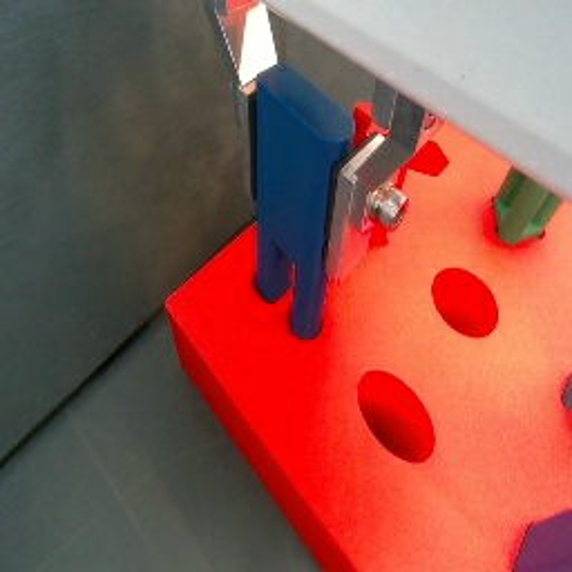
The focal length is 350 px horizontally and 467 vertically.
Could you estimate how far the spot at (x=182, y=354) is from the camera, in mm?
204 mm
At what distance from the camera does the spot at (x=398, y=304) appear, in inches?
7.5 in
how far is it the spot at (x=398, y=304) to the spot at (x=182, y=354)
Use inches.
4.9 in
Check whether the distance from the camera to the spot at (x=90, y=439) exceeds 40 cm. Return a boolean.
false
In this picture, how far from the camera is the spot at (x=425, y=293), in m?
0.195 m
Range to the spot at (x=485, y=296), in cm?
20.1 cm
